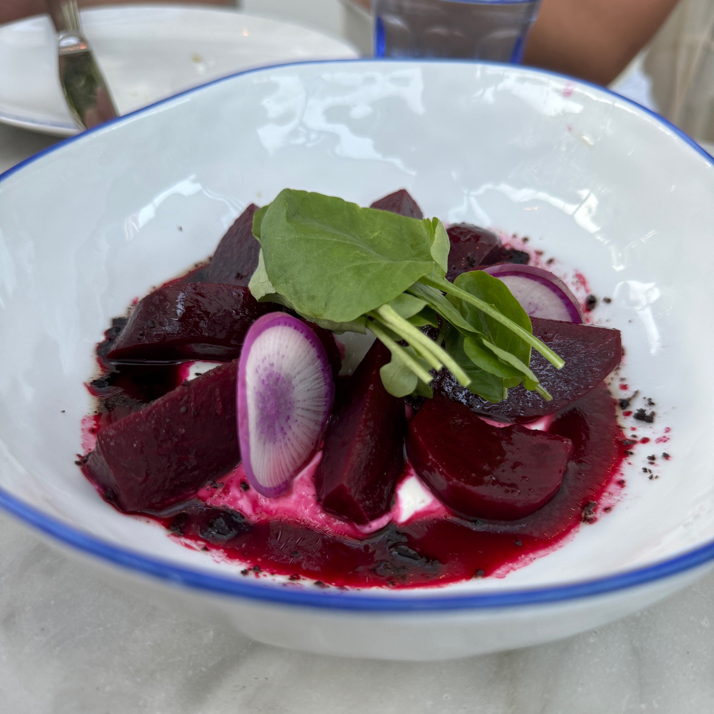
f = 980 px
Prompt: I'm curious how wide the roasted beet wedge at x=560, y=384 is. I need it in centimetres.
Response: 2.5cm.

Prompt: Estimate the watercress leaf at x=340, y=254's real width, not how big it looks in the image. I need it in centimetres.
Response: 2.8cm.

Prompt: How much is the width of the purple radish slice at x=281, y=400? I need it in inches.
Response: 0.9in.

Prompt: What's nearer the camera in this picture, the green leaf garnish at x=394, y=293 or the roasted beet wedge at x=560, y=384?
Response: The green leaf garnish.

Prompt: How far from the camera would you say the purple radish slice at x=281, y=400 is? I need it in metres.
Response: 0.231m.

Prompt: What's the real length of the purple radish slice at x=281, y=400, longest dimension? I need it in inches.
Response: 1.7in.

